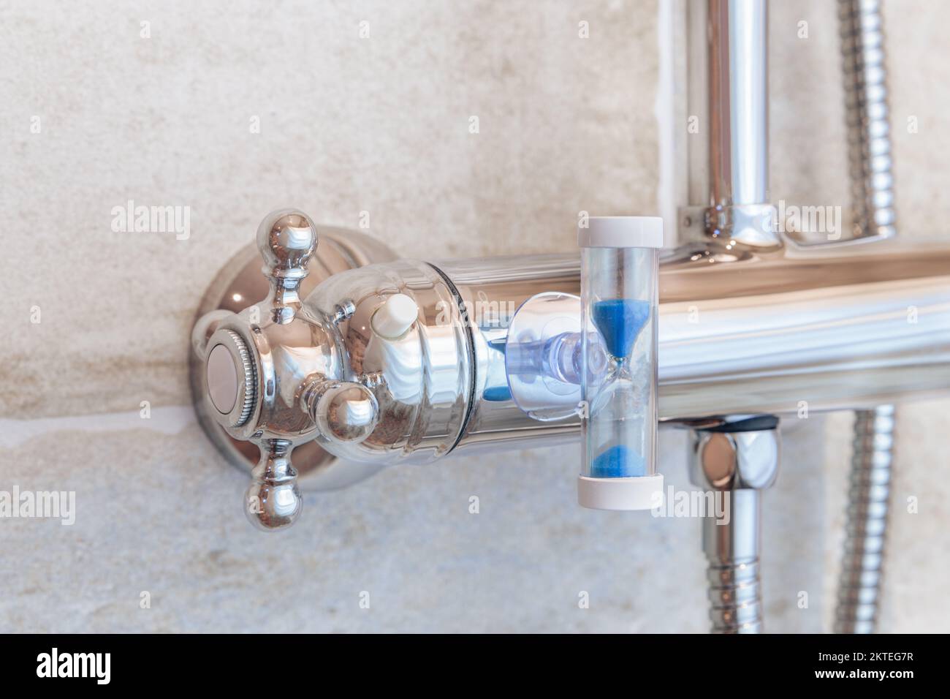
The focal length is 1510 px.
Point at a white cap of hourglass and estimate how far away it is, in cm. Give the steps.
Position in the image: (620, 231)
Opposite edges: (578, 232), (662, 231)
Size in the image = √((662 − 578)² + (232 − 231)²) = 84 px
Physical size ≈ 2.5 cm
Distance from the camera = focal length × physical size / size in the image = 1510 × 2.5 / 84 = 44.9 cm
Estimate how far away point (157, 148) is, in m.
0.53
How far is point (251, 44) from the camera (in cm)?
54.0
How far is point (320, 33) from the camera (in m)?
0.55
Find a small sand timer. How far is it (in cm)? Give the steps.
Position in the image: (626, 361)
Opposite edges: (620, 216), (620, 507)
Size in the image = 507 − 216 = 291 px
Physical size ≈ 8.6 cm
Distance from the camera = focal length × physical size / size in the image = 1510 × 8.6 / 291 = 44.6 cm
